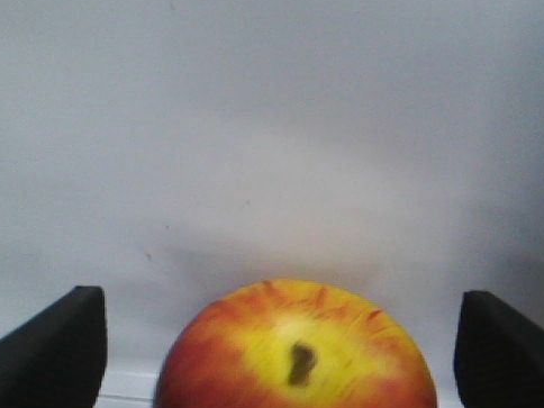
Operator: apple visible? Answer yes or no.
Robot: yes
